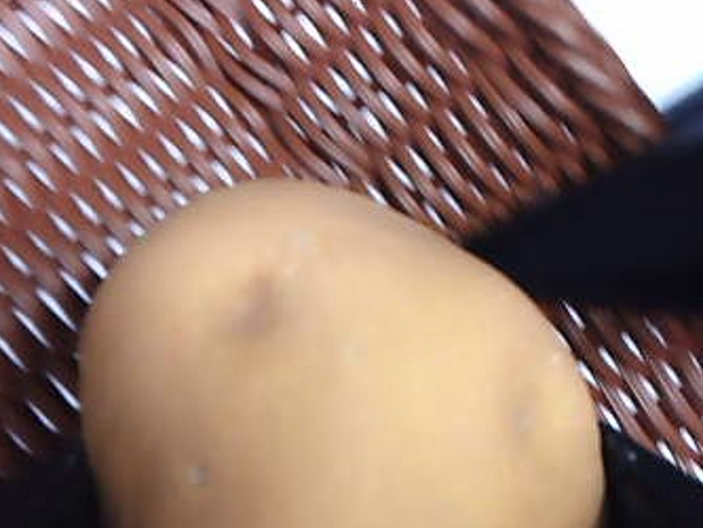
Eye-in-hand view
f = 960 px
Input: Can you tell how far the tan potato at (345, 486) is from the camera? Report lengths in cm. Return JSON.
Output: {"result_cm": 9.9}
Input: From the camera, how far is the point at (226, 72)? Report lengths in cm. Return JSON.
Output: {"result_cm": 21.2}
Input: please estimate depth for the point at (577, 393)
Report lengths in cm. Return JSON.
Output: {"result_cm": 11.8}
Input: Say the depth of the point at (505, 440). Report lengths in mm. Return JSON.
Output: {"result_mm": 105}
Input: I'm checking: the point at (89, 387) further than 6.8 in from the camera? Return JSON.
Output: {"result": false}
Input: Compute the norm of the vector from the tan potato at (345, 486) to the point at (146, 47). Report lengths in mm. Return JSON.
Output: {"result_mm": 137}
